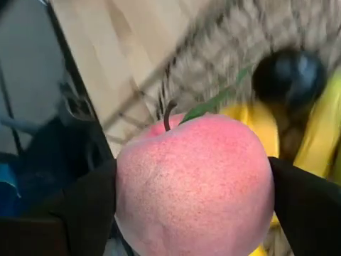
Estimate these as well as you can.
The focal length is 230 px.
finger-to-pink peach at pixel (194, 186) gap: 3.0 centimetres
